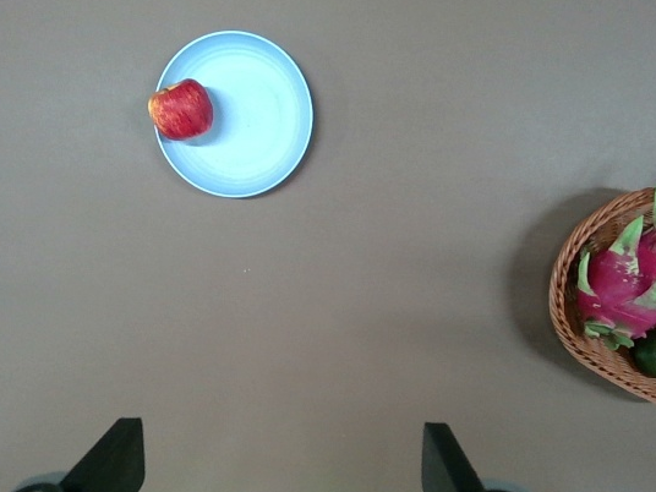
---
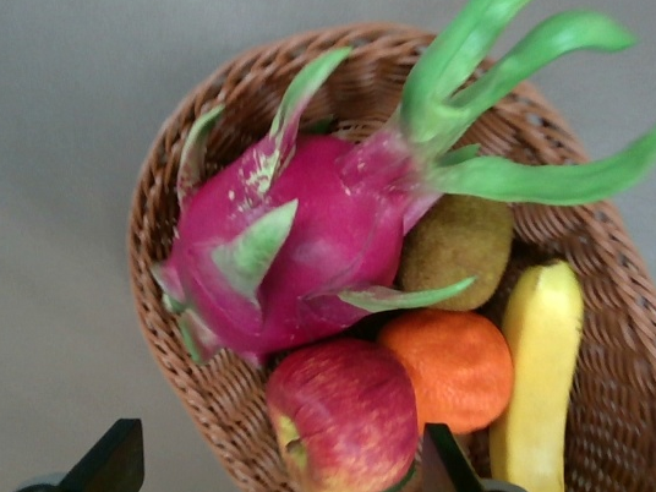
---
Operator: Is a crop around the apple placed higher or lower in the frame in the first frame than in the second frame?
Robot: Higher.
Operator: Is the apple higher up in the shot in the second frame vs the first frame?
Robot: No.
